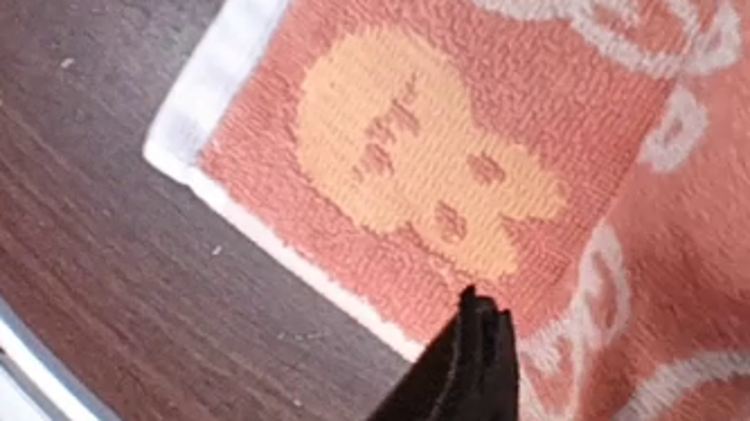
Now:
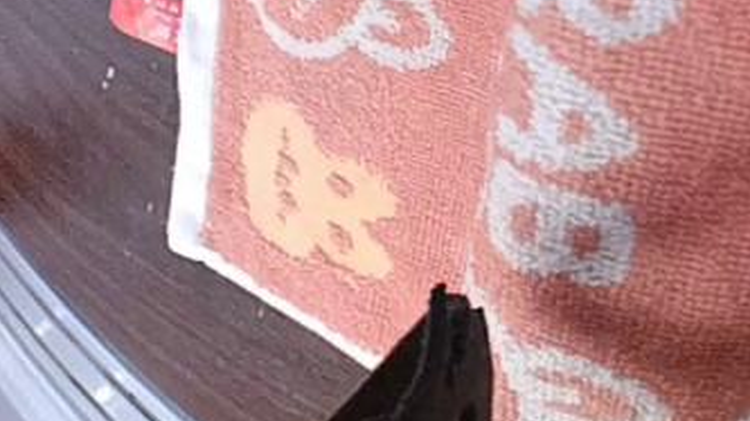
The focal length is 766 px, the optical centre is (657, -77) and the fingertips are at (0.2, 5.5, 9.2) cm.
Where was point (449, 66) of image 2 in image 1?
[697, 85]
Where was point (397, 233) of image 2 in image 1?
[549, 237]
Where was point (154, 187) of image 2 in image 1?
[84, 43]
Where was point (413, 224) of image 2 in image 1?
[572, 231]
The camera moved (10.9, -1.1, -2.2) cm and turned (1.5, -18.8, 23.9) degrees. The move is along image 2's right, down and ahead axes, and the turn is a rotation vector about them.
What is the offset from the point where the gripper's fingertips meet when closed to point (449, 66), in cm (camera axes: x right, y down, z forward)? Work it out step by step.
Match in image 1: (697, 85)
Lens distortion: small
Without the rotation = (697, 85) rotated by (-1.5, 18.8, -23.9) degrees = (1032, 33)
Shift in x = 1032 - 449 = 583 px
Pixels from centre = 1032 - 657 = 375 px
Depth = (focal length * move right - pixels from centre * move ahead) / shift = (766 * 10.9 - 375 * (-2.2)) / 583 = (8349.4 - (-825)) / 583 = 9174.4 / 583 = 15.7 cm
Right of the camera ~ -4.4 cm
Down from the camera ~ 3.0 cm
From the fingertips = (right, down, depth) - fingertips = (-4.4, 3.0, 15.7) - (0.2, 5.5, 9.2) = (-4.6, -2.5, 6.5) cm
Would the fingertips close on that exact spot? no
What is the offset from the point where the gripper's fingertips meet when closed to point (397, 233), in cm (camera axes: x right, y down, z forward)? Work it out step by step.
Match in image 1: (549, 237)
Lens distortion: noticeable, but triangulation still works here
Without the rotation = (549, 237) rotated by (-1.5, 18.8, -23.9) degrees = (945, 236)
Shift in x = 945 - 397 = 548 px
Pixels from centre = 945 - 657 = 288 px
Depth = (focal length * move right - pixels from centre * move ahead) / shift = (766 * 10.9 - 288 * (-2.2)) / 548 = (8349.4 - (-633.6)) / 548 = 8983 / 548 = 16.4 cm
Right of the camera ~ -6.2 cm
Down from the camera ~ 7.3 cm
From the fingertips = (right, down, depth) - fingertips = (-6.2, 7.3, 16.4) - (0.2, 5.5, 9.2) = (-6.4, 1.8, 7.2) cm
Would the fingertips close on that exact spot? no
